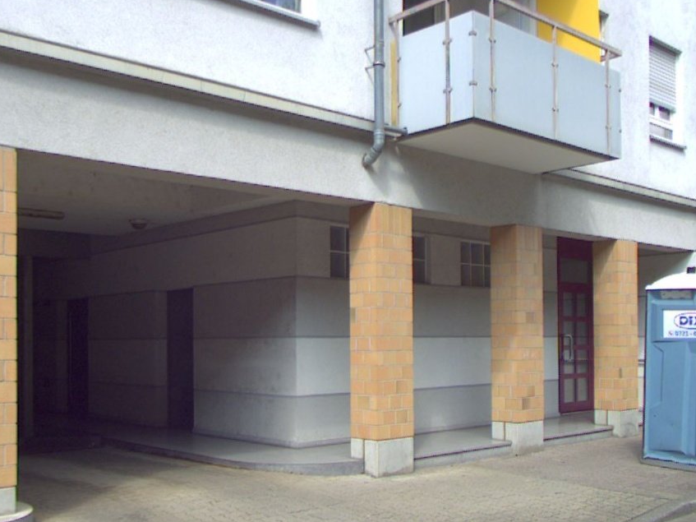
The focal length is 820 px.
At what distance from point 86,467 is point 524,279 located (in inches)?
226

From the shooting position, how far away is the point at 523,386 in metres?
10.4

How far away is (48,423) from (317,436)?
15.8 ft

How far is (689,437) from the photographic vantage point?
9538 millimetres

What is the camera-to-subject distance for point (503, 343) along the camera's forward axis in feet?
34.8

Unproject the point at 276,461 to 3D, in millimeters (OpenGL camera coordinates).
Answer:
(-741, -1997, -8298)

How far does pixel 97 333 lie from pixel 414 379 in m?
6.34

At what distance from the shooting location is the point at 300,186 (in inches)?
312

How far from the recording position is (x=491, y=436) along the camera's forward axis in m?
10.5

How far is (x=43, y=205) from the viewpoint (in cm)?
996

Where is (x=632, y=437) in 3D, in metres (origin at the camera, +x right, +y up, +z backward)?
(4.02, -2.43, -11.89)

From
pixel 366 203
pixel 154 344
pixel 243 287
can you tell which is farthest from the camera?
pixel 154 344

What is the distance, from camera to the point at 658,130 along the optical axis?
1361 cm

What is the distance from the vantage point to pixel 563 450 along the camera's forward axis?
10444mm

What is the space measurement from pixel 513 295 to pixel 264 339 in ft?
10.5

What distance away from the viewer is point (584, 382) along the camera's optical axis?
1548 cm

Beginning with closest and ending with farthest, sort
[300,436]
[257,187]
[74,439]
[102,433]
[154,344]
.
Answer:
[257,187] < [300,436] < [74,439] < [154,344] < [102,433]

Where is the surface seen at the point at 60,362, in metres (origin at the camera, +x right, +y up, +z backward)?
(-5.15, -1.75, -14.12)

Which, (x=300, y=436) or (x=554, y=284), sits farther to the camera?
(x=554, y=284)

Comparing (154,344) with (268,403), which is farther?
(154,344)

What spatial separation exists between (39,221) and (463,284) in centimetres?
606

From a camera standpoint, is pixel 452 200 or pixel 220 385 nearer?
pixel 452 200

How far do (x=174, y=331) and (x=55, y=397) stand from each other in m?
3.77
